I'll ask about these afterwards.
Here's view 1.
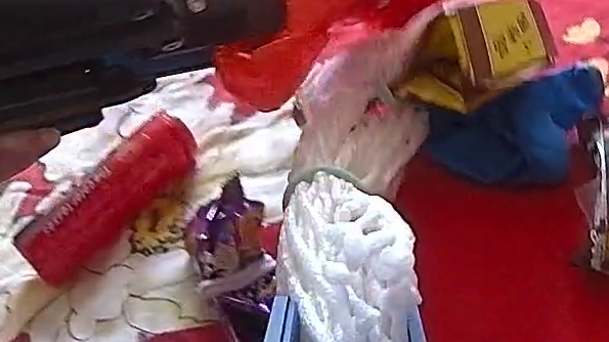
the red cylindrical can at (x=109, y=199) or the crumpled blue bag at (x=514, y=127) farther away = the red cylindrical can
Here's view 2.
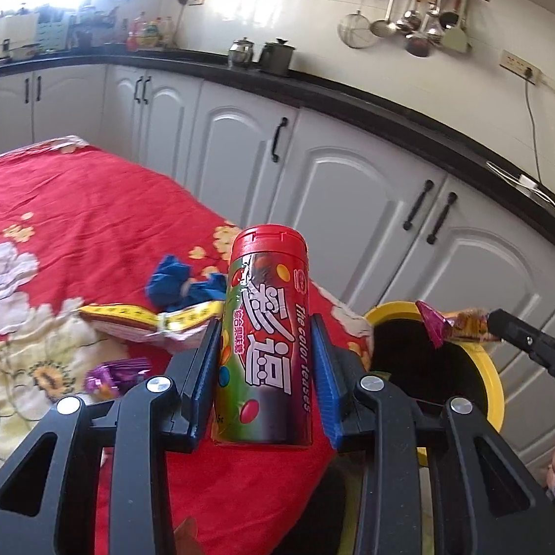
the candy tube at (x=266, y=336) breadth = 3.1 cm
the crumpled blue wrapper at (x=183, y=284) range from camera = 26.3 cm
